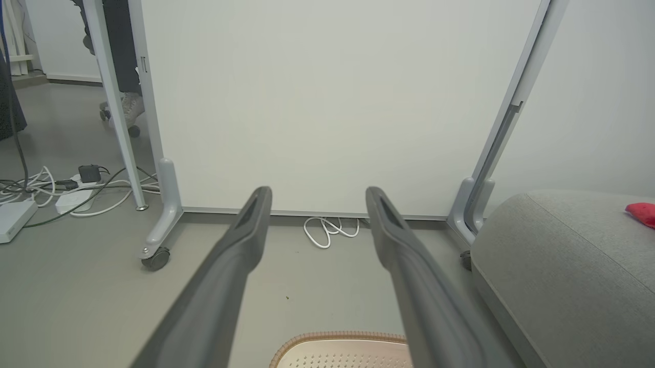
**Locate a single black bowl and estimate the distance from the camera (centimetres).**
I can't find the single black bowl in this picture.

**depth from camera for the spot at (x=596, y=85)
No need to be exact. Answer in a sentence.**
The distance between the lens and the spot at (x=596, y=85) is 70 cm.

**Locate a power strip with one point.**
(x=67, y=199)

